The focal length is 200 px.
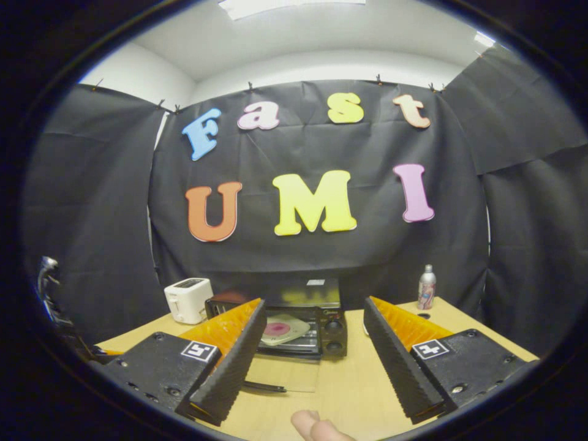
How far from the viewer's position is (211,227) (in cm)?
88.7

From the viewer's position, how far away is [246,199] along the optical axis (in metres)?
0.88

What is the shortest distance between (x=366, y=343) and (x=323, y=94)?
129.2cm

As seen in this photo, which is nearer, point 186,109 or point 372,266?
point 372,266

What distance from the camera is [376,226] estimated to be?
2.523 feet

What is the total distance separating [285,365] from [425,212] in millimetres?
843

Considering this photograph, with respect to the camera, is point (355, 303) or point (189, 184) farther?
point (189, 184)

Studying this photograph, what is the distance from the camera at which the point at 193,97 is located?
125.7cm

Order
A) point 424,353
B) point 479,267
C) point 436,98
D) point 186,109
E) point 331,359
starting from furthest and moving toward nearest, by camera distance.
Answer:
point 186,109 → point 436,98 → point 479,267 → point 331,359 → point 424,353

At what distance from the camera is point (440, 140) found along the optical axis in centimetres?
73.3

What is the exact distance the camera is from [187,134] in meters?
0.96

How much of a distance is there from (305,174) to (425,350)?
0.86m

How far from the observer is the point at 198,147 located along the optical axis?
941 millimetres

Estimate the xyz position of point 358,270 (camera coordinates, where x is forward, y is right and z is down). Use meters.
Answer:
(0.762, 0.265, 0.236)

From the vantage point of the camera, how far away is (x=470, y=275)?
2.088 ft

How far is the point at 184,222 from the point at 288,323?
0.76 m

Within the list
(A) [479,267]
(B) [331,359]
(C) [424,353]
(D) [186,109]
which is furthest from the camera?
(D) [186,109]

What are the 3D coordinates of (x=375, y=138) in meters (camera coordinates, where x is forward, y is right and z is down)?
(0.817, 0.380, -0.451)

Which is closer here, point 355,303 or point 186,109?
point 355,303

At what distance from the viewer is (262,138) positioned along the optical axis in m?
0.91

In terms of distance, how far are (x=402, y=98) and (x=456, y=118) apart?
361 mm

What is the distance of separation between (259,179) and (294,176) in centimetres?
16.5

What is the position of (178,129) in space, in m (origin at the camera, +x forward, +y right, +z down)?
(0.977, -0.755, -0.655)
